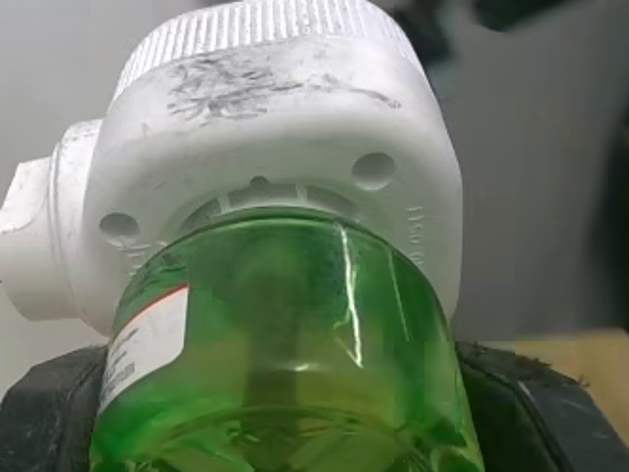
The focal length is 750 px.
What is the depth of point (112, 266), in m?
0.10
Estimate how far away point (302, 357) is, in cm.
6.8
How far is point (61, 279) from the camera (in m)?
0.10
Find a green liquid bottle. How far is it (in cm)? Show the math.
Location: (285, 444)
Endpoints: (91, 451), (456, 362)
Apparent span = √((456 - 91)² + (451 - 362)²) = 376 px
Physical span ≈ 3.8 cm
Depth = focal length · physical span / apparent span = 750 · 3.8 / 376 = 7.6 cm
